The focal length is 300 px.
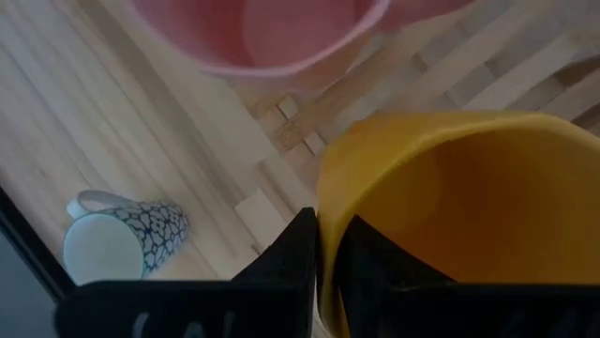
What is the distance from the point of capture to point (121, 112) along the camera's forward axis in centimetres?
37.7

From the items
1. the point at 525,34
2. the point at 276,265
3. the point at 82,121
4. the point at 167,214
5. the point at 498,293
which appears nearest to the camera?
the point at 498,293

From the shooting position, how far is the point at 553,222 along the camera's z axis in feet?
0.32

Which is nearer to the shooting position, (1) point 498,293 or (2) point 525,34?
(1) point 498,293

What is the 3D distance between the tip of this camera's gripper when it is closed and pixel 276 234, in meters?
0.27

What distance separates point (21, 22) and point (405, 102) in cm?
48.6

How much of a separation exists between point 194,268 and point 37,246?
221 mm

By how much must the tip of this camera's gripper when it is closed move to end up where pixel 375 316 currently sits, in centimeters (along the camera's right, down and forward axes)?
(0.6, 1.2, -4.5)

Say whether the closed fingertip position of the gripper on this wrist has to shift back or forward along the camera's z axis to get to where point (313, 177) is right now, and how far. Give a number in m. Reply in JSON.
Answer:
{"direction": "forward", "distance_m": 0.076}

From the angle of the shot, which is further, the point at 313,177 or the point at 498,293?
the point at 313,177

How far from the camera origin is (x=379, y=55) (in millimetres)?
178

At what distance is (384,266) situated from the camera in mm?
65

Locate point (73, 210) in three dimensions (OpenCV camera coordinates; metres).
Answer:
(-0.222, 0.037, 0.291)

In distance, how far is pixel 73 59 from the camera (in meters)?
0.38

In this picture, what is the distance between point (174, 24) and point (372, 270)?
93mm

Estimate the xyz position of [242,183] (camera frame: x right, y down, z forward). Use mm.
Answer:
(-73, 13, 367)

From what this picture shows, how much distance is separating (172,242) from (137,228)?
5.5 centimetres

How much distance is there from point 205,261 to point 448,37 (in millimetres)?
350

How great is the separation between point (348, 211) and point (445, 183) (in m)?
0.09

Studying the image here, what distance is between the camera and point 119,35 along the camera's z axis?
14.45 inches

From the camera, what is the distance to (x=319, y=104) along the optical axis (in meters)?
0.18

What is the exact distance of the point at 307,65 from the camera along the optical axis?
3.41 inches

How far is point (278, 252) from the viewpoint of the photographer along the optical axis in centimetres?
7.2

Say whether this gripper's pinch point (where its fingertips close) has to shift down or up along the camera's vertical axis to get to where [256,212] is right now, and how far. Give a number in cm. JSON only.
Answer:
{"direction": "down", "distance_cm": 2.9}

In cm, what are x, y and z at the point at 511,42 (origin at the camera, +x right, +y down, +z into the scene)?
(11.7, -7.3, 16.8)

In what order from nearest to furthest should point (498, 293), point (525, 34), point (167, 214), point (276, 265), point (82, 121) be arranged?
point (498, 293) → point (276, 265) → point (525, 34) → point (167, 214) → point (82, 121)

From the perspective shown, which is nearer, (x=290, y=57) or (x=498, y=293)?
(x=498, y=293)
